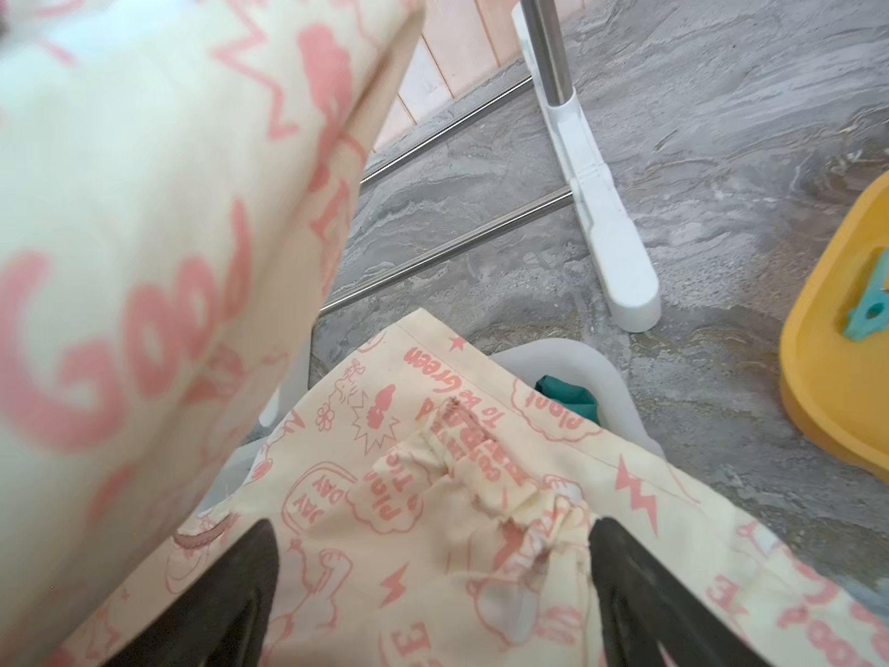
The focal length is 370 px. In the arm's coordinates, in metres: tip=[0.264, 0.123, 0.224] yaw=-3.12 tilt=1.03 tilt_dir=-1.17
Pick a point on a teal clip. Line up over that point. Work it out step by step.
Teal clip: pixel (880, 307)
Spot straight below the gripper: (598, 533)
Error right in the image ≈ 0.176 m
Error up in the image ≈ 0.112 m
Image right, in the arm's axes = (cos(yaw), sin(yaw)) = (cos(-3.12), sin(-3.12)) = (-1.000, -0.022)
Image up, in the arm's axes = (-sin(yaw), cos(yaw)) = (0.022, -1.000)
Move = error right * image right + error up * image up = 0.176 * (-1.000, -0.022) + 0.112 * (0.022, -1.000) = (-0.174, -0.116) m
Target = tip + move = (0.264, 0.123) + (-0.174, -0.116) = (0.090, 0.007) m
Length of the move = sqrt((-0.174)^2 + (-0.116)^2) = 0.209 m
Lined up before the move (within 0.02 m)? 0.209 >= 0.02, so no
